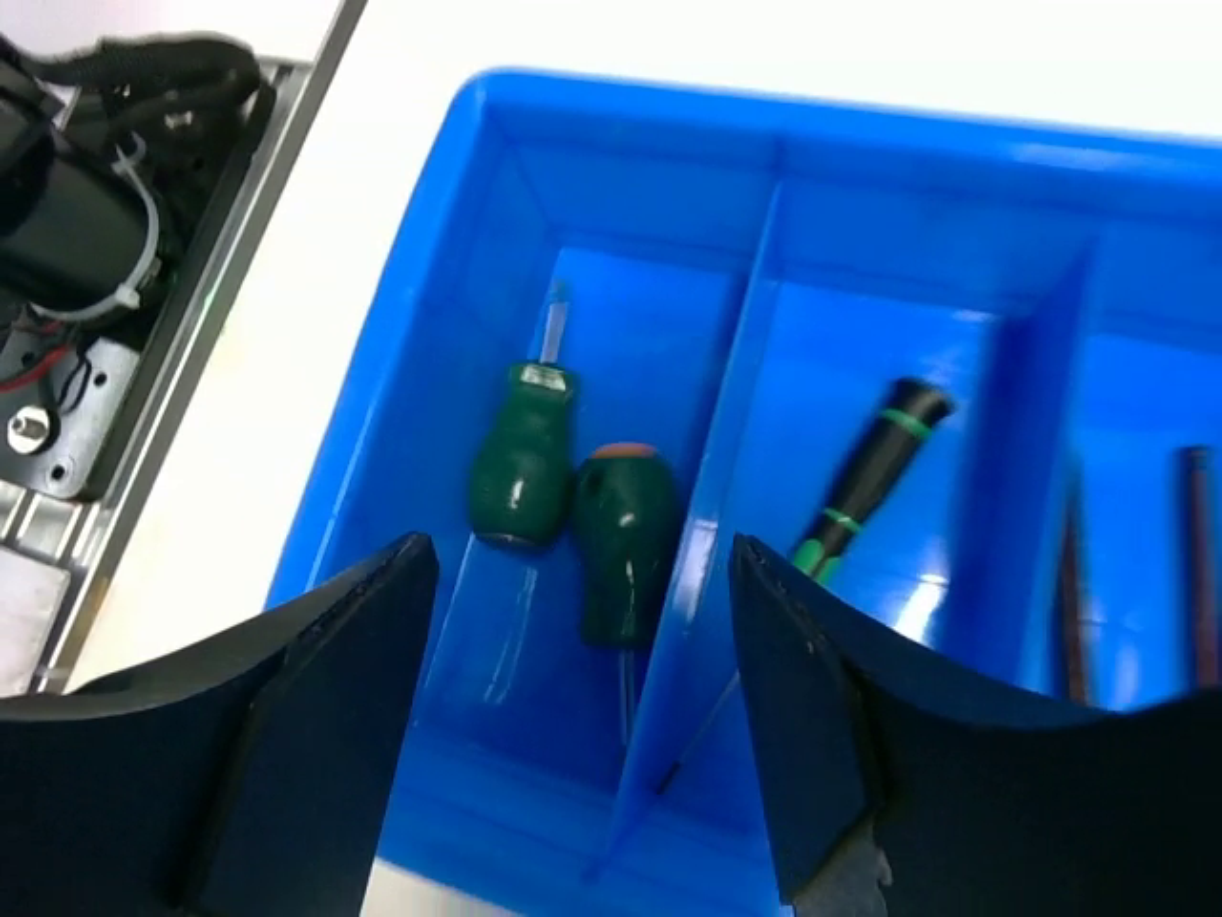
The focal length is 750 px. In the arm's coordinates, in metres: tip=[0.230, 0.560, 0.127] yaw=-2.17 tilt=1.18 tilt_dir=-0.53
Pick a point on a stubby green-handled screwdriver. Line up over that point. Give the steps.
Stubby green-handled screwdriver: at (625, 501)
Spot straight below the gripper: (631, 597)
Gap right in the image ≈ -0.001 m
Gap up in the image ≈ 0.027 m
Image right, in the arm's axes = (cos(yaw), sin(yaw)) = (cos(-2.17), sin(-2.17)) = (-0.564, -0.826)
Image up, in the arm's axes = (-sin(yaw), cos(yaw)) = (0.826, -0.564)
Move = gap right · image right + gap up · image up = -0.001 · (-0.564, -0.826) + 0.027 · (0.826, -0.564) = (0.023, -0.014) m
Goal = tip + move = (0.230, 0.560) + (0.023, -0.014) = (0.253, 0.546) m
Length of the move = √(0.023² + (-0.014)²) = 0.027 m
Lined up already (within 0.02 m)? 0.027 ≥ 0.02, so no
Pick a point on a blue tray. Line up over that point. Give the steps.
Blue tray: at (766, 258)
Spot straight below the gripper: (631, 597)
Gap right in the image ≈ 0.043 m
Gap up in the image ≈ 0.093 m
Image right, in the arm's axes = (cos(yaw), sin(yaw)) = (cos(-2.17), sin(-2.17)) = (-0.564, -0.826)
Image up, in the arm's axes = (-sin(yaw), cos(yaw)) = (0.826, -0.564)
Move = gap right · image right + gap up · image up = 0.043 · (-0.564, -0.826) + 0.093 · (0.826, -0.564) = (0.053, -0.088) m
Goal = tip + move = (0.230, 0.560) + (0.053, -0.088) = (0.283, 0.472) m
Length of the move = √(0.053² + (-0.088)²) = 0.103 m
Lined up already (within 0.02 m)? 0.103 ≥ 0.02, so no
